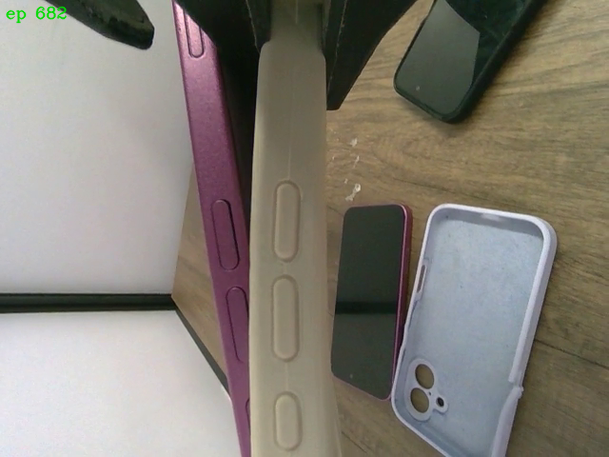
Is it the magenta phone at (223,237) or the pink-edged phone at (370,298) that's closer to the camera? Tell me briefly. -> Pretty sure it's the magenta phone.
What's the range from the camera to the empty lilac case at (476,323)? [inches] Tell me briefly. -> The depth is 8.8 in.
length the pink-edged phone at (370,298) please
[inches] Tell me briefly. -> That's around 5.7 in.
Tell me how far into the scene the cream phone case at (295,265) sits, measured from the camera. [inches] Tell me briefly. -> Estimated at 2.2 in.
